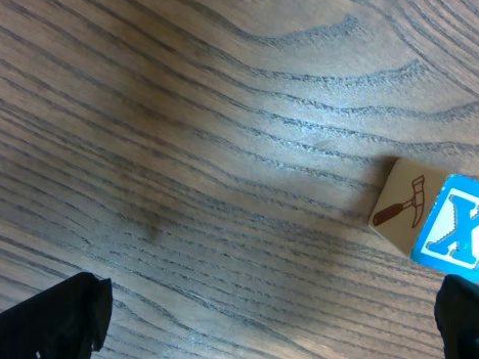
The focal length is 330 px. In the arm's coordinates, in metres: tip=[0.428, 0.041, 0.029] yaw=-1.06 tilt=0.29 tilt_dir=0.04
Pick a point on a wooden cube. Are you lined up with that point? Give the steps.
Wooden cube: pixel (442, 216)
Spot straight below the gripper: (246, 243)
Offset right in the picture: about 0.060 m
Offset up in the picture: about 0.019 m
Picture right, in the arm's axes = (cos(yaw), sin(yaw)) = (cos(-1.06), sin(-1.06)) = (0.489, -0.872)
Picture up, in the arm's axes = (-sin(yaw), cos(yaw)) = (0.872, 0.489)
Move = offset right * picture right + offset up * picture up = 0.060 * (0.489, -0.872) + 0.019 * (0.872, 0.489) = (0.046, -0.043) m
Goal = tip + move = (0.428, 0.041) + (0.046, -0.043) = (0.474, -0.002) m
Distance to move = sqrt(0.046^2 + (-0.043)^2) = 0.063 m
Lined up (within 0.02 m)? 0.063 >= 0.02, so no
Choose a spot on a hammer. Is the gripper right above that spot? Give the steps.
Hammer: pixel (388, 214)
Spot straight below the gripper: (246, 243)
Offset right in the picture: about 0.053 m
Offset up in the picture: about 0.014 m
Picture right, in the arm's axes = (cos(yaw), sin(yaw)) = (cos(-1.06), sin(-1.06)) = (0.489, -0.872)
Picture up, in the arm's axes = (-sin(yaw), cos(yaw)) = (0.872, 0.489)
Move = offset right * picture right + offset up * picture up = 0.053 * (0.489, -0.872) + 0.014 * (0.872, 0.489) = (0.038, -0.039) m
Goal = tip + move = (0.428, 0.041) + (0.038, -0.039) = (0.466, 0.002) m
Distance to move = sqrt(0.038^2 + (-0.039)^2) = 0.054 m
Lined up (within 0.02 m)? 0.054 >= 0.02, so no
